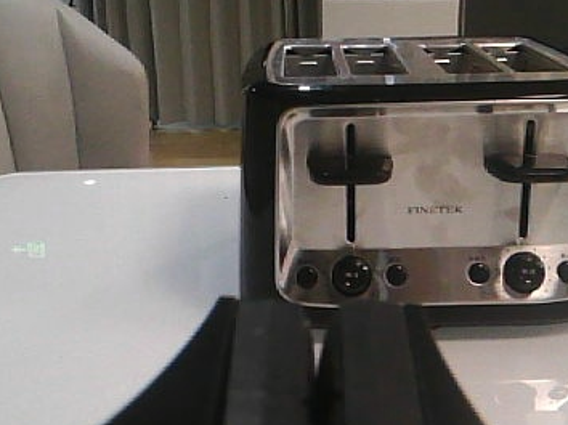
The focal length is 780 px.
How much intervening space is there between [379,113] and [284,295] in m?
0.137

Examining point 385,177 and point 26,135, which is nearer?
point 385,177

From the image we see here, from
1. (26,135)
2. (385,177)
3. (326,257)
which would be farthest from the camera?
(26,135)

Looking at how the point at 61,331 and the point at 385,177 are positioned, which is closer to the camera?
the point at 385,177

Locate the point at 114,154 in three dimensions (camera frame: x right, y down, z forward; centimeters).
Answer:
(-35.3, -12.1, 165.9)

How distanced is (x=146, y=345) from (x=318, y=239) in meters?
0.137

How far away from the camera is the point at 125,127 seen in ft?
5.363

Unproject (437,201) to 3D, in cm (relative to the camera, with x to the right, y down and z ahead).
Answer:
(10.0, -0.7, 51.1)

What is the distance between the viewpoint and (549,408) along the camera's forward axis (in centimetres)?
45.6

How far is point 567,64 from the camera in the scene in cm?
54.4

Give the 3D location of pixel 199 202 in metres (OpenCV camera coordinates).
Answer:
(-0.087, -0.010, 0.815)

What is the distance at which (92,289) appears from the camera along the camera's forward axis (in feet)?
2.062

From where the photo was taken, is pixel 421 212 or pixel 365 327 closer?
pixel 365 327

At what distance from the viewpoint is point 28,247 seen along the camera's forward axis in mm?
715

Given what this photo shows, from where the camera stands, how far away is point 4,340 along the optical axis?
1.819 feet

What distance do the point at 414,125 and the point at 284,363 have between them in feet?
1.329

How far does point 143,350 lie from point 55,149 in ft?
3.855

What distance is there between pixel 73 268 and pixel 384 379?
0.599 meters

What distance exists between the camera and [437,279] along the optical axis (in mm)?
521

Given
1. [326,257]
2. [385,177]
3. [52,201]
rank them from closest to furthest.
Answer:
[385,177], [326,257], [52,201]

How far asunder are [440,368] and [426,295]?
1.404ft

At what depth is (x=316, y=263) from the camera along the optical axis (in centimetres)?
52.4

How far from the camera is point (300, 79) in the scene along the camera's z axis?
514 millimetres
